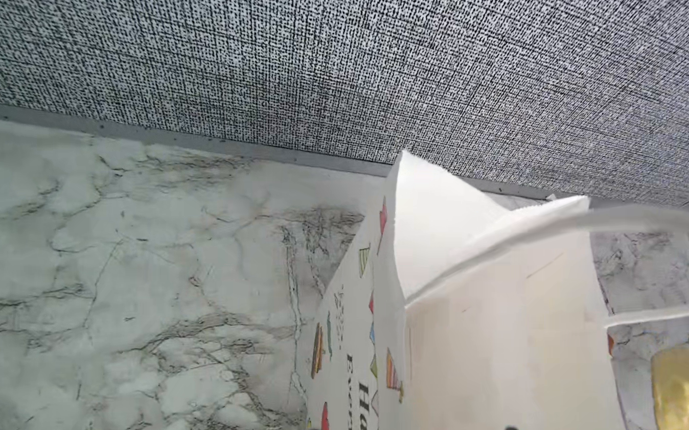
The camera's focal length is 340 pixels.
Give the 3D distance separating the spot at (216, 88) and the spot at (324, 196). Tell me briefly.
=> Estimated: 15.8 centimeters.
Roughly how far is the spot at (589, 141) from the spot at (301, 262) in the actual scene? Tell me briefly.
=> Straight line: 45.6 centimeters.
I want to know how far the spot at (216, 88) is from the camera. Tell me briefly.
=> About 42.7 centimeters from the camera.
